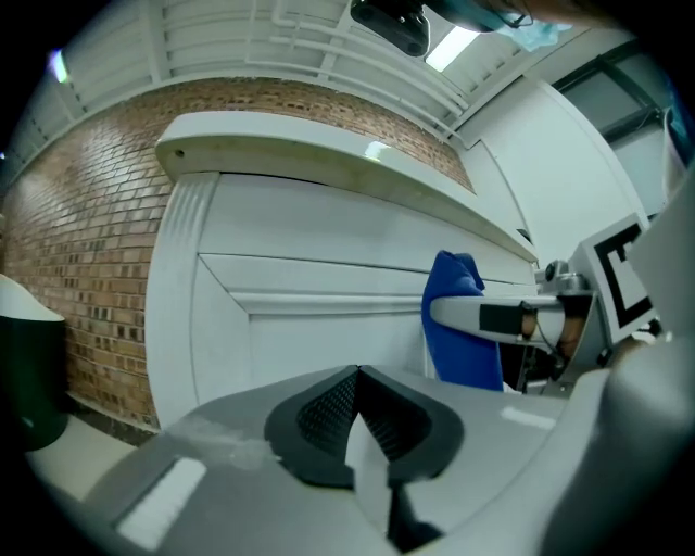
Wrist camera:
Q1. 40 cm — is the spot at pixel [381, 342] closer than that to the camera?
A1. Yes.

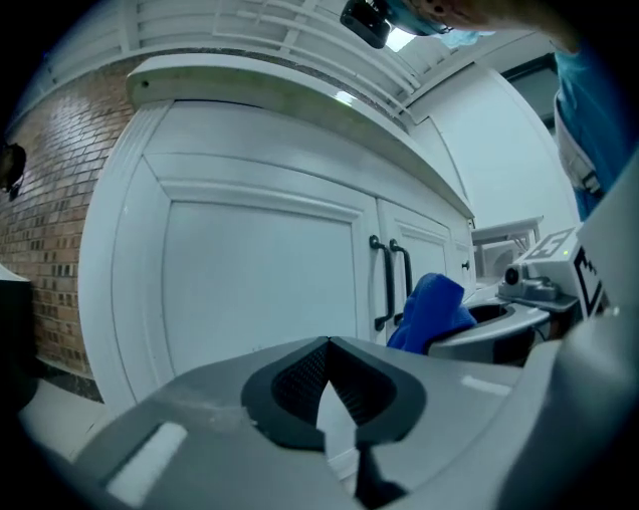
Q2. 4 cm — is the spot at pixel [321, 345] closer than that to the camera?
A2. No.

